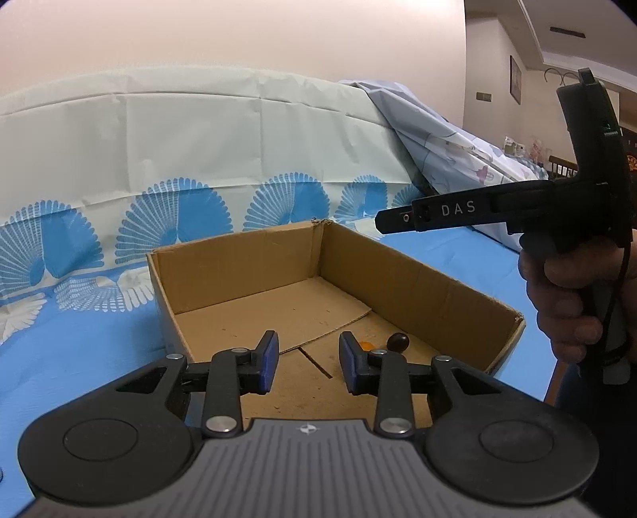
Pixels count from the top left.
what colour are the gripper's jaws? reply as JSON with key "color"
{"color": "black"}
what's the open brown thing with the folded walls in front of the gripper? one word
Box
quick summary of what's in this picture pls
A black gripper is over an open cardboard box with a couple of small round items in it, on a blue and white shell-patterned cover, while a hand at the right holds a black device marked DAS.
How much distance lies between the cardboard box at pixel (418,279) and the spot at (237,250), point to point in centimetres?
24.4 centimeters.
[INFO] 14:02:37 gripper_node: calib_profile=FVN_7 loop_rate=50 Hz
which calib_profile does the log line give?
The calib_profile is FVN_7.
